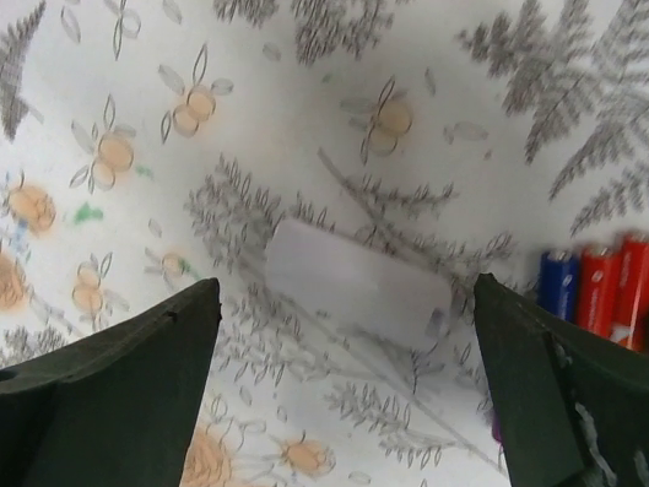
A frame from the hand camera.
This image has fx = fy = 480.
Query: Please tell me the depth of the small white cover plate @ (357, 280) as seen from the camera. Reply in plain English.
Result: About 159 mm.
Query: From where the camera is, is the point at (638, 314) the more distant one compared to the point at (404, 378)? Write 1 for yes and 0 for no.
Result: 0
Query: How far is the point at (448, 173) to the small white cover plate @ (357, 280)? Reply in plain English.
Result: They're about 46 mm apart.
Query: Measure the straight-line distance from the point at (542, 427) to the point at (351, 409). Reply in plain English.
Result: ~93 mm
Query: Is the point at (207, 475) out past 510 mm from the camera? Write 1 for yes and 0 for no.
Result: 0
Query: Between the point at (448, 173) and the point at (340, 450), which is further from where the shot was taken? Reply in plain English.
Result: I'd go with the point at (340, 450).
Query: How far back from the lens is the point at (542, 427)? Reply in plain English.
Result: The camera is 95 mm from the point at (542, 427).
